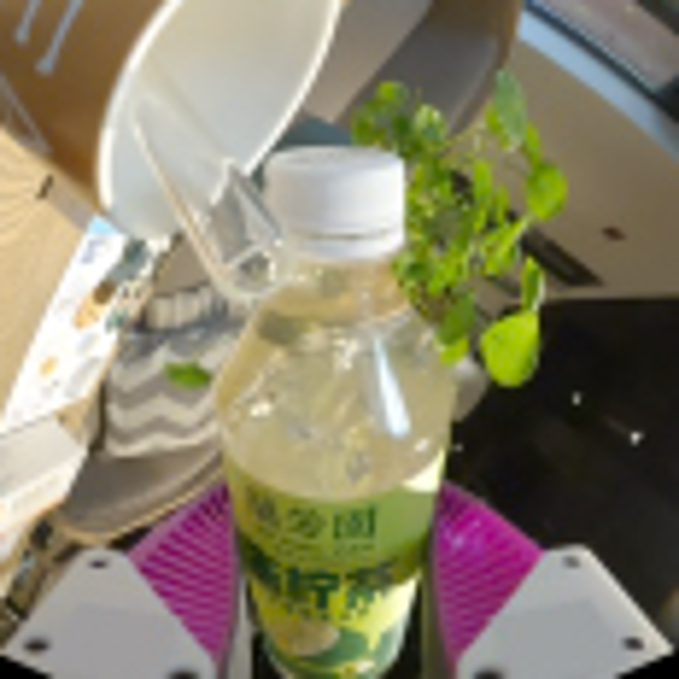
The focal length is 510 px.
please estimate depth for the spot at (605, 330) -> About 367.7 centimeters from the camera.
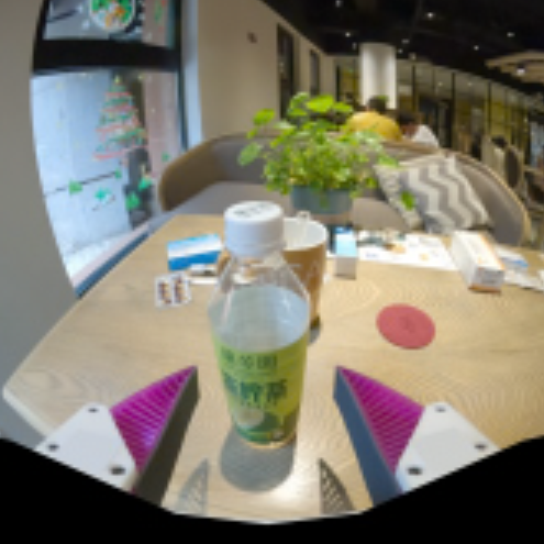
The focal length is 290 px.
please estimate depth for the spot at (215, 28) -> About 149.9 centimeters from the camera.
